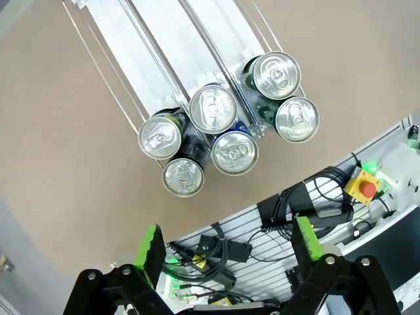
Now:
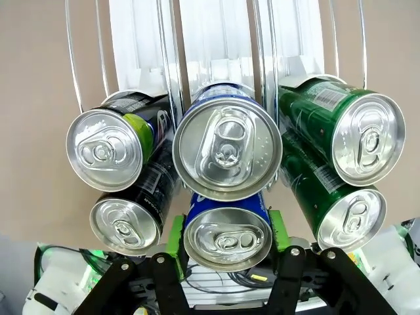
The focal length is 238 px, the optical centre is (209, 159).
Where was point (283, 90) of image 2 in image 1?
[243, 75]
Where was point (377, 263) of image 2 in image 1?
[398, 176]
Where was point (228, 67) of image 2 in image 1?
[206, 77]
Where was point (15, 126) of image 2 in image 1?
[83, 172]
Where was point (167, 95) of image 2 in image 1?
[180, 108]
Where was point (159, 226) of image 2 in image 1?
[202, 170]
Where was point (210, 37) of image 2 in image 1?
[190, 65]
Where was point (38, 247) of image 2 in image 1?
hidden
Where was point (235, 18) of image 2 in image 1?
[199, 48]
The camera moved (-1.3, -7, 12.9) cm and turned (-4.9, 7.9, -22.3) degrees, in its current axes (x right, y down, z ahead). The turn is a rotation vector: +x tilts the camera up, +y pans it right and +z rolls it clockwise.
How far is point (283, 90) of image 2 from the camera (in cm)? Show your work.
Same point in image 1: (243, 75)
Lens distortion: too large to triangulate
Depth by eye ~ 20.5 cm
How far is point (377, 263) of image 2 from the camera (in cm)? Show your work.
Same point in image 1: (398, 176)
Lens distortion: too large to triangulate
Depth by eye ~ 40.8 cm
